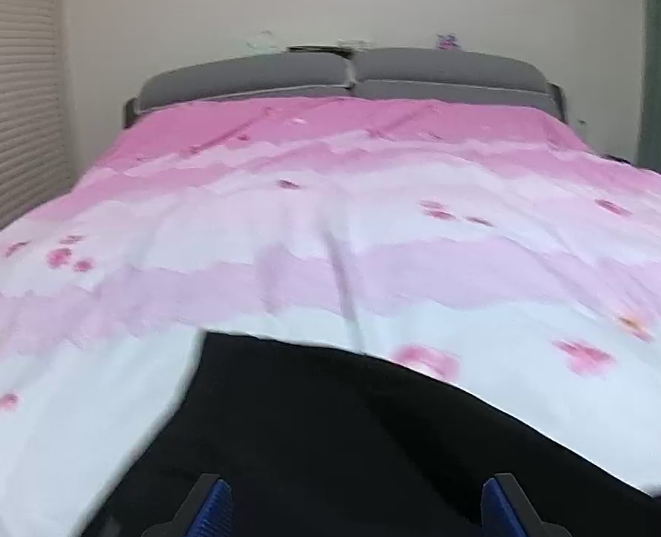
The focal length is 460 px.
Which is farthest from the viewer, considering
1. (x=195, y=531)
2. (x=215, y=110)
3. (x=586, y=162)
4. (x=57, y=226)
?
(x=215, y=110)

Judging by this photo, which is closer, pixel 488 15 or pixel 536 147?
pixel 536 147

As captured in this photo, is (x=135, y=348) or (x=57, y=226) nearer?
(x=135, y=348)

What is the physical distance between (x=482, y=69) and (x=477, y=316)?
5.823 ft

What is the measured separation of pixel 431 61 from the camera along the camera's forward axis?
1810 mm

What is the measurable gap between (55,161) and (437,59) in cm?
180.0

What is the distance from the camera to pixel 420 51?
72.61 inches

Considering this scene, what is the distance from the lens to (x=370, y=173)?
32.12 inches

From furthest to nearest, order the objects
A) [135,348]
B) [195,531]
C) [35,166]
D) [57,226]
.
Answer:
[35,166] > [57,226] > [135,348] > [195,531]

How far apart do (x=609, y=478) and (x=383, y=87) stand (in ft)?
5.859

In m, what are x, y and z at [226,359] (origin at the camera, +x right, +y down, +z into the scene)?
(-0.080, 0.068, 0.337)

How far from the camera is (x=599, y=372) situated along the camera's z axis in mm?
301

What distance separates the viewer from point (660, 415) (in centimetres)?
26.3

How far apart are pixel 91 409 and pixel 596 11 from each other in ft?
8.588

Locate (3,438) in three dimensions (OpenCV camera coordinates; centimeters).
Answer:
(-28.1, 12.4, 29.3)

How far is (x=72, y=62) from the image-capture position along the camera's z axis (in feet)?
6.278

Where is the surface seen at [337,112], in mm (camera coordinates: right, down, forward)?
(16, -496, 1381)

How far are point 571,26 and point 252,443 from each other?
8.068ft

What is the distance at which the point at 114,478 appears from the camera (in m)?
0.260

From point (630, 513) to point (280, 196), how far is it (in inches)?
23.89

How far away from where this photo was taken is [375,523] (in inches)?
8.33

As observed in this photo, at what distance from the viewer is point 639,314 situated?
39.7 cm
